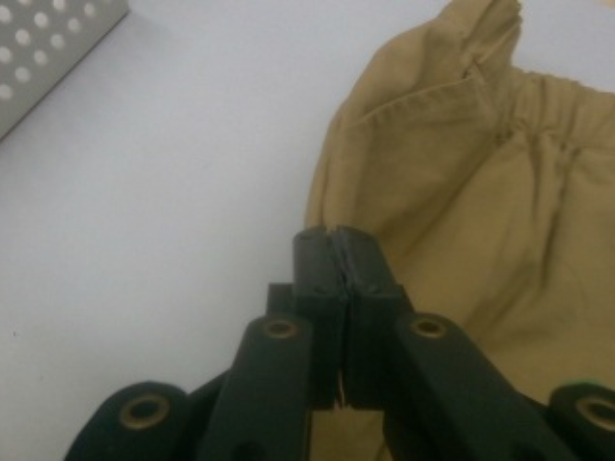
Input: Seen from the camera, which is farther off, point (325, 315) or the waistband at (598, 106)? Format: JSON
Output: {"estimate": "waistband at (598, 106)"}
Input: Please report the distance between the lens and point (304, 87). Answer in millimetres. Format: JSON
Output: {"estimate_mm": 255}
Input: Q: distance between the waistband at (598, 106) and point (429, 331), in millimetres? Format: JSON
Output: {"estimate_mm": 222}
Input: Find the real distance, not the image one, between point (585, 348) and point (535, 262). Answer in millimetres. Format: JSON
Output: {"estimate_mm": 42}
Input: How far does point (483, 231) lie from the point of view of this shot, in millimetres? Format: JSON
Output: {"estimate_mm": 207}
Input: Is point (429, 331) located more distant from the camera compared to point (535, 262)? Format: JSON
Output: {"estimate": false}
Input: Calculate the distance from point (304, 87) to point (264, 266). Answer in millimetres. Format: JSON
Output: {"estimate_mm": 115}
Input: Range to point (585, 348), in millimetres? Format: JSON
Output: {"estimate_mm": 187}
